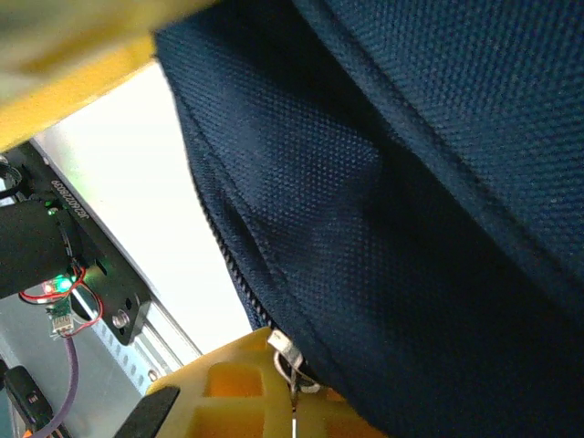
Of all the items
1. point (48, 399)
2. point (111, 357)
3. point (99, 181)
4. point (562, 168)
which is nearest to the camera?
point (562, 168)

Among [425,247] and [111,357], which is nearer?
[425,247]

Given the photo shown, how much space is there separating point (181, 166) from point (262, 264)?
0.127 m

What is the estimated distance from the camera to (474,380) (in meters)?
0.055

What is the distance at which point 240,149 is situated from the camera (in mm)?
67

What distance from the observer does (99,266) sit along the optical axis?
0.852ft

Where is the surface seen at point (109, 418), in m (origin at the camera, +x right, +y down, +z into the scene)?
(-0.197, 0.220, 0.387)

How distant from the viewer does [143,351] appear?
0.904ft

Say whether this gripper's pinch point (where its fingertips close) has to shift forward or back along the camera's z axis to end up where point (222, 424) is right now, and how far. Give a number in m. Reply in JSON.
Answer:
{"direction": "back", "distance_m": 0.035}

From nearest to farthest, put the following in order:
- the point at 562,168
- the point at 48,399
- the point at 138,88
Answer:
1. the point at 562,168
2. the point at 138,88
3. the point at 48,399

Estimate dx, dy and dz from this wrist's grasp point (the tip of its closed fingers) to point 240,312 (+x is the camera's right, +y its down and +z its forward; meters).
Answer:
(-0.027, 0.016, 0.095)

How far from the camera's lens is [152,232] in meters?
0.217

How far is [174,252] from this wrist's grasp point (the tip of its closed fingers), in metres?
0.135

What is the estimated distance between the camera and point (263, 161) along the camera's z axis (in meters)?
0.065

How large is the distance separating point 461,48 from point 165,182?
16.9cm

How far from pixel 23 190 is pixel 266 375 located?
0.327m

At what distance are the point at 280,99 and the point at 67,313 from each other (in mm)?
304

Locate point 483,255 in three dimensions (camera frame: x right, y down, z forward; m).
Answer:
(0.034, 0.007, 0.062)

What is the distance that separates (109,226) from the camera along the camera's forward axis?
0.249 meters

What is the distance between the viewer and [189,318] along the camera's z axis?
0.730 ft

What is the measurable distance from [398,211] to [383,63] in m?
0.026

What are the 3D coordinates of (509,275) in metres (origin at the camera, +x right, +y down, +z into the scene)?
(0.038, 0.010, 0.061)

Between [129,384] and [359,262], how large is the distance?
330 mm

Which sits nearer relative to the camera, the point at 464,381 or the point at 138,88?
the point at 464,381

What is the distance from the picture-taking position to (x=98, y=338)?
32.9 cm

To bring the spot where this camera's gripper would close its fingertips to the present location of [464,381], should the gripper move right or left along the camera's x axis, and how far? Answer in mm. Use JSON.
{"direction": "right", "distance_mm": 25}

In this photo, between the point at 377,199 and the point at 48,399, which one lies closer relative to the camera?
the point at 377,199
